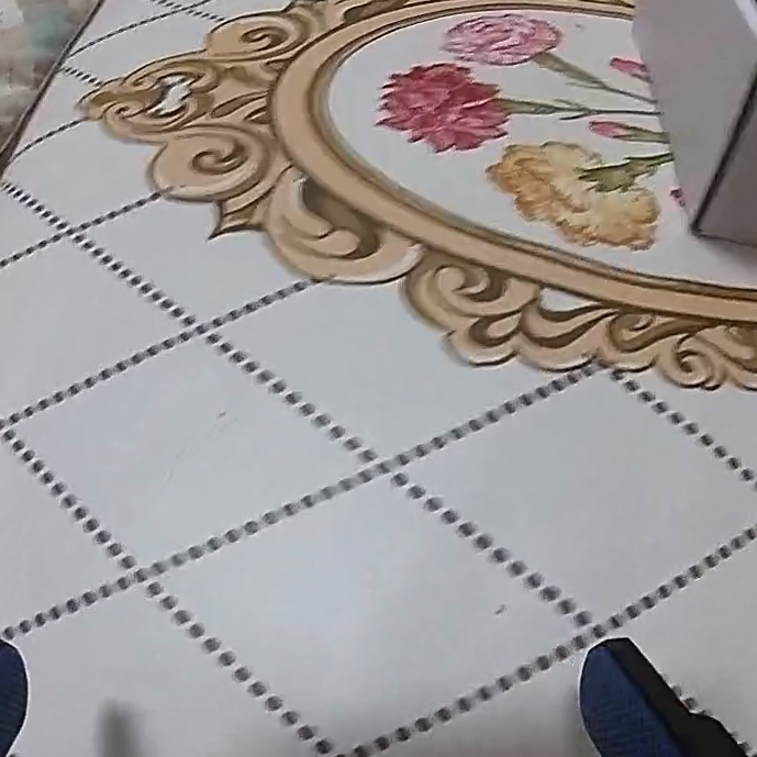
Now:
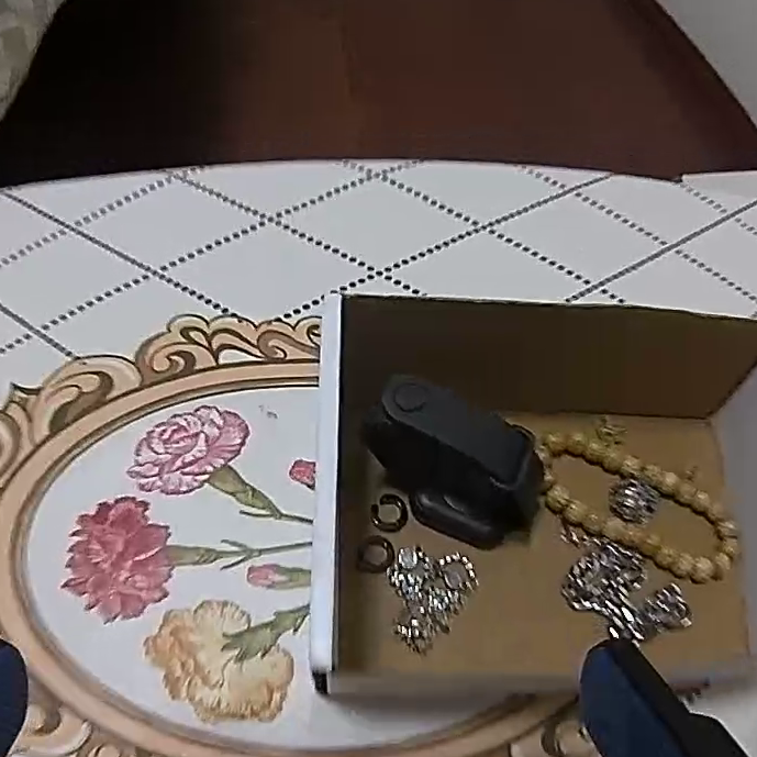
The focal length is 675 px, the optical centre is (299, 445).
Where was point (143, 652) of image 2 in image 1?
[485, 178]
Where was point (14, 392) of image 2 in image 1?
[296, 0]
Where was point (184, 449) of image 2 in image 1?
[498, 38]
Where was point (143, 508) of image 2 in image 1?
[464, 71]
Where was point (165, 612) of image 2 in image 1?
[506, 146]
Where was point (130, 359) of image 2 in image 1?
out of view
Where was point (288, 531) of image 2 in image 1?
[622, 101]
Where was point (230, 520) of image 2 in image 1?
[560, 87]
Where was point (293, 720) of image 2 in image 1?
[669, 251]
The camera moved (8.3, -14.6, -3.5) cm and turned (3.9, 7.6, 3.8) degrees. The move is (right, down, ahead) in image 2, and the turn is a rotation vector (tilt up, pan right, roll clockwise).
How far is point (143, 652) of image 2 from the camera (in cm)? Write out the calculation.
In image 1: (485, 178)
Lens distortion: too large to triangulate
Estimated depth ~ 23.3 cm
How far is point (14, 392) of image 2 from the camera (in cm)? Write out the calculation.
In image 1: (296, 0)
Lens distortion: too large to triangulate
Estimated depth ~ 28.4 cm
